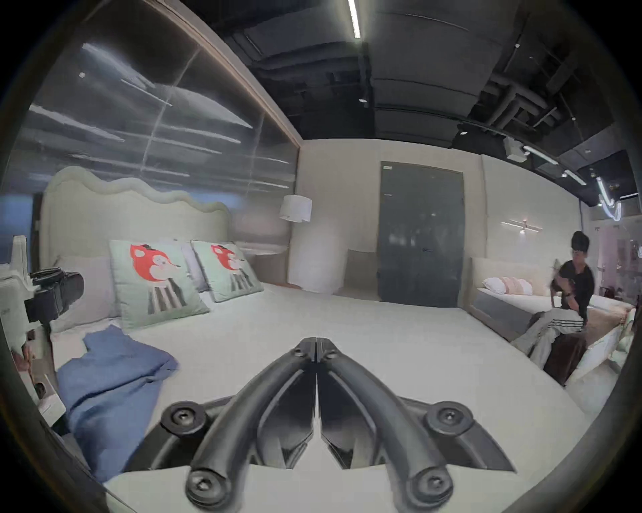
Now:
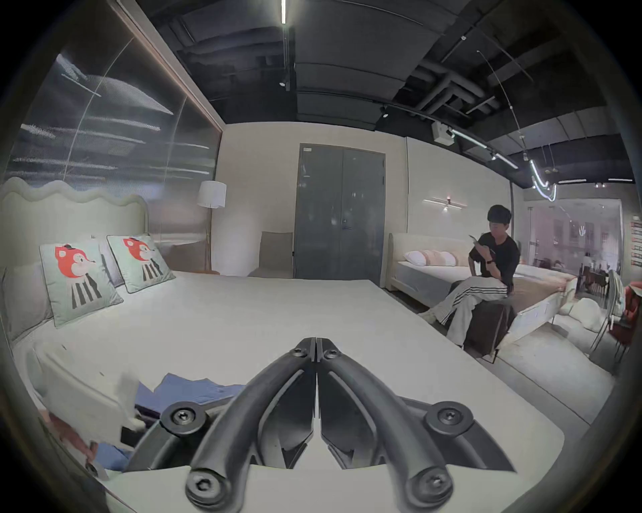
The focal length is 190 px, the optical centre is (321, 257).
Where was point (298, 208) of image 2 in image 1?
[380, 227]
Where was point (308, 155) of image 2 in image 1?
[389, 173]
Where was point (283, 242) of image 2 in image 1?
[367, 262]
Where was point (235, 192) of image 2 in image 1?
[316, 208]
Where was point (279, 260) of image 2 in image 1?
[364, 280]
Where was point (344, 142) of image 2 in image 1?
[423, 160]
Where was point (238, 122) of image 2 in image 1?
[316, 138]
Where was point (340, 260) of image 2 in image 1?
[419, 283]
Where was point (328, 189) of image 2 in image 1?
[410, 209]
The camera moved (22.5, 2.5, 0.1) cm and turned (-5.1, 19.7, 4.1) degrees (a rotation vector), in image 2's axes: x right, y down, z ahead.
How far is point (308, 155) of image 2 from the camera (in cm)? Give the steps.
Same point in image 1: (389, 173)
Lens distortion: too large to triangulate
Depth by eye ≈ 275.1 cm
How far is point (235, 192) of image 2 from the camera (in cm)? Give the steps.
Same point in image 1: (316, 208)
Lens distortion: too large to triangulate
Depth by eye ≈ 268.4 cm
